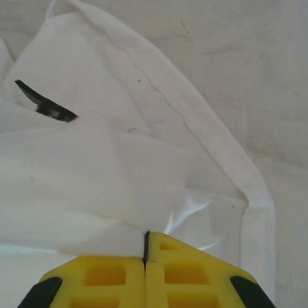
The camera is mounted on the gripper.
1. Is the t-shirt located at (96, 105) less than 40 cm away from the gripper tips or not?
yep
